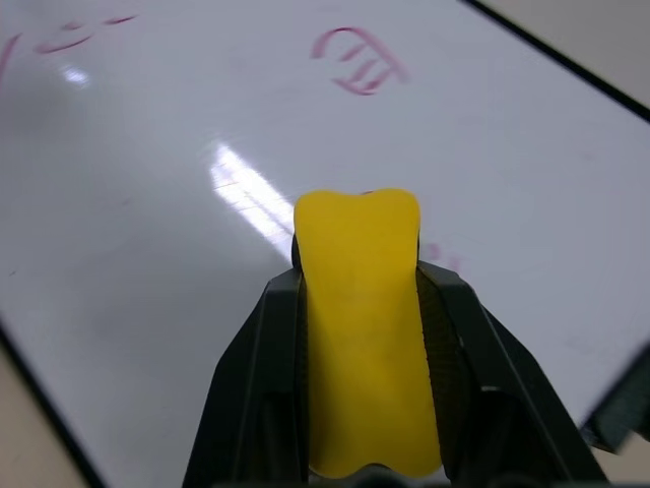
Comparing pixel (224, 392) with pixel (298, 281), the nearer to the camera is pixel (224, 392).
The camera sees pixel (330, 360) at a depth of 84 millimeters.
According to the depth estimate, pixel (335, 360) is 84 millimeters from the camera.
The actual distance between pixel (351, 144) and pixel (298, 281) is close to 70 millimeters.
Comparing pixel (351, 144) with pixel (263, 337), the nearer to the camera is pixel (263, 337).
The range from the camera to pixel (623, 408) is 111 millimeters.
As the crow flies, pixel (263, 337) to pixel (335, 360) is 22 millimeters.
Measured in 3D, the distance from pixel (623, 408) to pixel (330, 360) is 89 millimeters.
